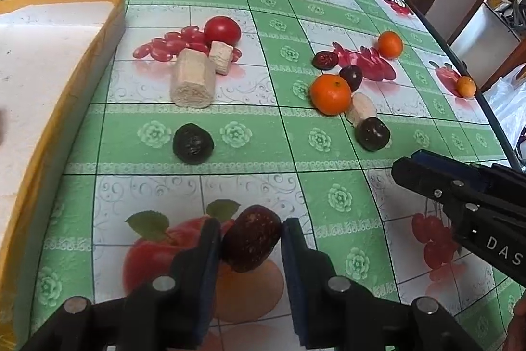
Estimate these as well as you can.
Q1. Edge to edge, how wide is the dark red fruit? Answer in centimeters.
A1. 2.8

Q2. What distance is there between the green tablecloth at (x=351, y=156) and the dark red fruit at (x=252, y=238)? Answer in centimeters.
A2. 14.4

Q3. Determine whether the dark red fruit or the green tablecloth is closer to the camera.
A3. dark red fruit

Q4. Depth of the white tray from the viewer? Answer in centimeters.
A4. 18.2

